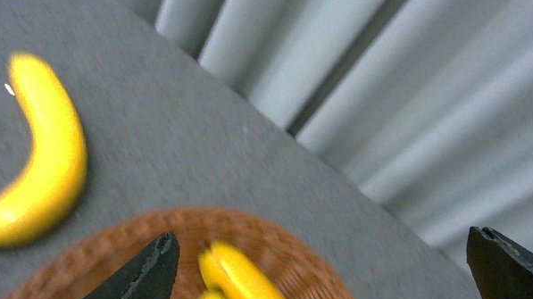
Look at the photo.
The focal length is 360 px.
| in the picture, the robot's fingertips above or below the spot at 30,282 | Above. |
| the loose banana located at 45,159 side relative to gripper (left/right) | Left. |
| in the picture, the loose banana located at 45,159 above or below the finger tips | Above. |
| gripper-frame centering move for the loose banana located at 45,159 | Left 186 mm, then down 63 mm. |
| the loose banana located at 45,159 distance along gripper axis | 152 mm. |
